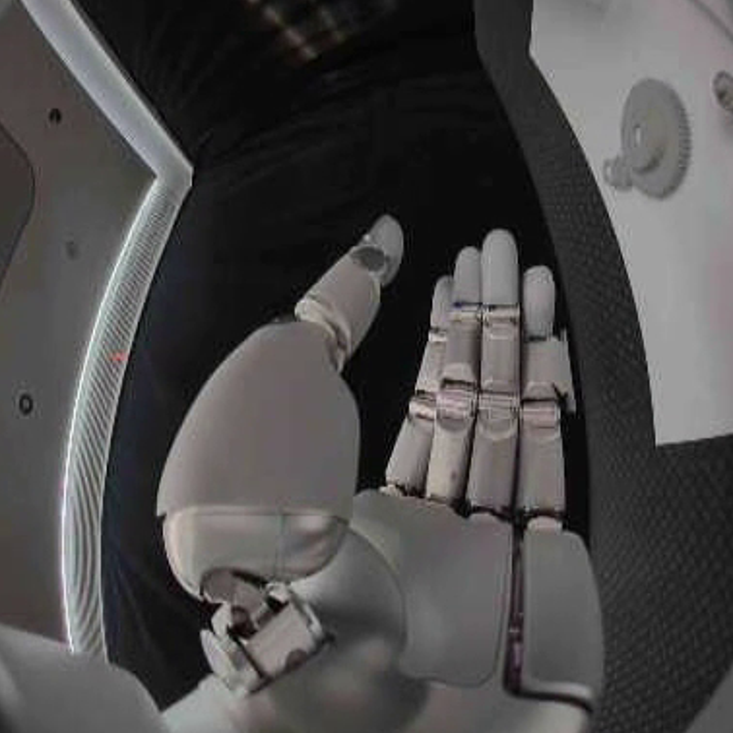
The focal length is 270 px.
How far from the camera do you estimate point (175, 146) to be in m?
1.171

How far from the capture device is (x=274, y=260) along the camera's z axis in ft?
2.642

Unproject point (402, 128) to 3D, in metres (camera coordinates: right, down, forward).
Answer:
(0.117, -0.628, 0.736)

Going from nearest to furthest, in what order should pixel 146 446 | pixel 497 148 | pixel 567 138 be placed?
pixel 567 138 < pixel 497 148 < pixel 146 446

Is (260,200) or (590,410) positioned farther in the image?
(260,200)

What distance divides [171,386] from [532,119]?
1.217 m

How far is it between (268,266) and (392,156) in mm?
490

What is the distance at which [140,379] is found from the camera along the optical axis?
101.2 cm

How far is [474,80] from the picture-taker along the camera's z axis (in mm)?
667

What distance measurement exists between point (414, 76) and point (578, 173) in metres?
0.936

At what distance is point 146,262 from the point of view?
1147mm

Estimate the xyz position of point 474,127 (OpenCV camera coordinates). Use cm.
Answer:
(33.0, -58.4, 64.2)

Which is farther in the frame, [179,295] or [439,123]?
[179,295]

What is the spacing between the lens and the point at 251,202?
935 mm

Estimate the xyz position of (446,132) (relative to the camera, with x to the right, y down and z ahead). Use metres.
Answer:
(0.248, -0.576, 0.673)

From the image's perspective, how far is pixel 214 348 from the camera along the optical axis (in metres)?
0.826

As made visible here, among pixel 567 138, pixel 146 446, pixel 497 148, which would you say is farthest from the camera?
pixel 146 446

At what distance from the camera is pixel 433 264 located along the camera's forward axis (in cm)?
60.3

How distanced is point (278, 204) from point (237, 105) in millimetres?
767

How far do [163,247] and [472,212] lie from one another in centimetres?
156.6

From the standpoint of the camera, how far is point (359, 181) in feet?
2.469

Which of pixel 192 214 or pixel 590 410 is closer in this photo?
pixel 590 410

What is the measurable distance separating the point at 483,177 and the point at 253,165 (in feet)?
3.199
